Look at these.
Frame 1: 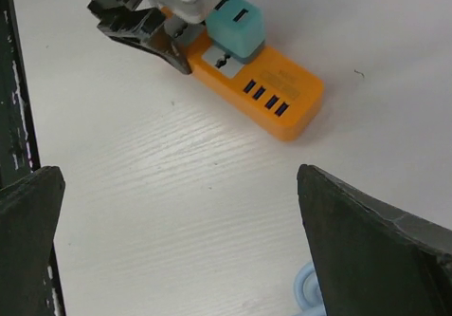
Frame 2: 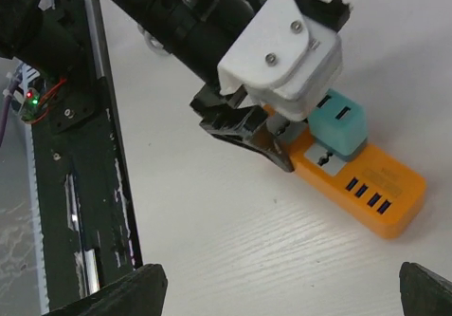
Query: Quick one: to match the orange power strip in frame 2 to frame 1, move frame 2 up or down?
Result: up
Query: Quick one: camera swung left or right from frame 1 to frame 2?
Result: left
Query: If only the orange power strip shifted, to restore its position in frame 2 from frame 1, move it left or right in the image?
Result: right
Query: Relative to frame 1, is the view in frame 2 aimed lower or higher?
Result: higher
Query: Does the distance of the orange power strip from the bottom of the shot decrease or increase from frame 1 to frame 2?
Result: decrease
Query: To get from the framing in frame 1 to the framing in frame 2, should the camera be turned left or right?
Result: left
